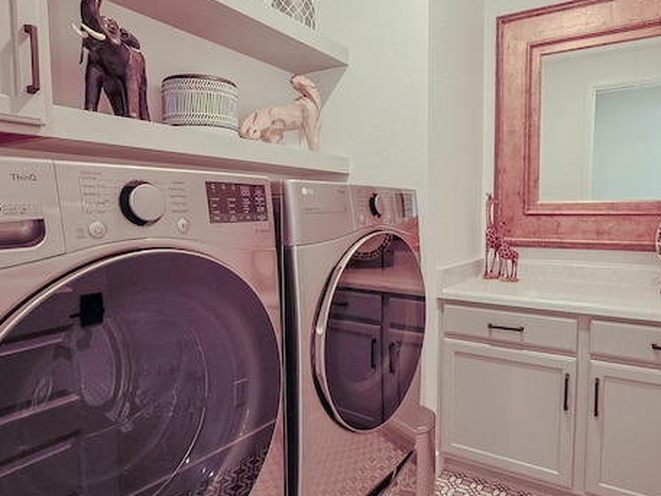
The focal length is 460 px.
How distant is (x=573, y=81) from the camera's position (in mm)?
2060

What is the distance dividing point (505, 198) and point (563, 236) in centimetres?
33

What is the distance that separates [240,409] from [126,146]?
0.76 meters

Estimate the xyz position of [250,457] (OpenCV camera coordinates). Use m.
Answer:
(-0.16, 0.44, 0.98)

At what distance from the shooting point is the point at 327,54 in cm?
186

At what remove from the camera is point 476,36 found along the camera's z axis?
2.19 m

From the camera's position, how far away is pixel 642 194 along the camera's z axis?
1912 mm

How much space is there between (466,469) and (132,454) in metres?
1.56

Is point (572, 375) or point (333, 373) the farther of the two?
point (572, 375)

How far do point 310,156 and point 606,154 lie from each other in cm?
135

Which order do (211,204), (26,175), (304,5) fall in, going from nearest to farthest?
(26,175) → (211,204) → (304,5)

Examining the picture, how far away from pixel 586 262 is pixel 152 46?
2009mm

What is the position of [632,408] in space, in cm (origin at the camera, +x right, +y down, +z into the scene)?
(105, 56, 151)

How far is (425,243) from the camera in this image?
1831 mm

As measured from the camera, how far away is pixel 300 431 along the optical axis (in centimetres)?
107

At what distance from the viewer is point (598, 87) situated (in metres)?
2.00

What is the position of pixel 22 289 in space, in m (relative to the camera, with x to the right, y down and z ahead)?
(-0.40, 0.05, 0.64)

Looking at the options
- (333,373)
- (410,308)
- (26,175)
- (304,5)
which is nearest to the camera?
(26,175)

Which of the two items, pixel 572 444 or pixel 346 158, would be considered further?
pixel 346 158

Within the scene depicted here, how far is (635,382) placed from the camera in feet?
4.92

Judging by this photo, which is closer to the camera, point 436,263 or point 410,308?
point 410,308

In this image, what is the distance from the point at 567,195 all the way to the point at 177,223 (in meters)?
1.91

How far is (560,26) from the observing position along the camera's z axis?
207cm
